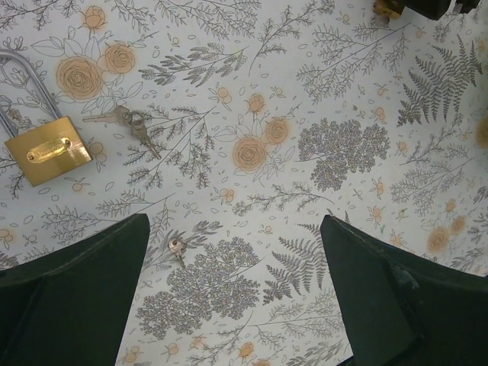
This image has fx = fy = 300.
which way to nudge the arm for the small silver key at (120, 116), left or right That's left.
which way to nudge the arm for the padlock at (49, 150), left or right That's left.
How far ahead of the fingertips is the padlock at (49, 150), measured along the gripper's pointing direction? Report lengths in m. About 0.110 m, forward only.
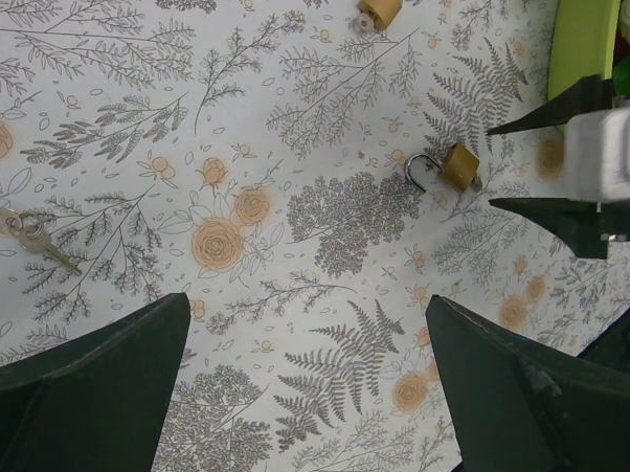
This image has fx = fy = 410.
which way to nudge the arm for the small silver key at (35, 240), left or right That's left.
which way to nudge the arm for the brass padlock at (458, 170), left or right That's right.
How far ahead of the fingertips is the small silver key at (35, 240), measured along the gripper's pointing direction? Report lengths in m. About 0.098 m, forward only.
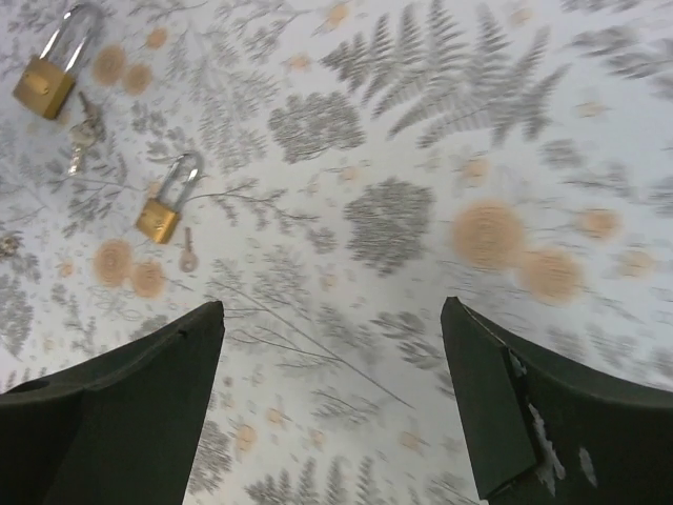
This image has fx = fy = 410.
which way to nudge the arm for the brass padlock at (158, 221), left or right That's left.
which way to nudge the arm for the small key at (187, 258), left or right That's left.
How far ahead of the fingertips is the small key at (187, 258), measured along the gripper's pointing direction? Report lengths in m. About 0.118 m, forward only.
